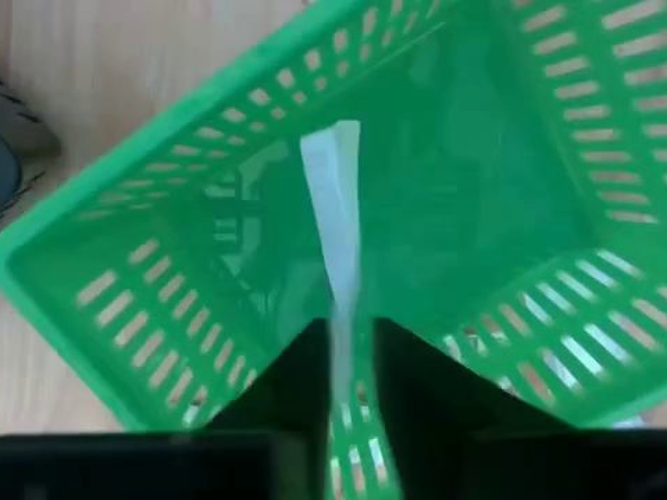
<question>Does the direction the gripper faces take it within 2 cm of the green bin @ (x=441, y=182)? Return a boolean.</question>
<answer>false</answer>
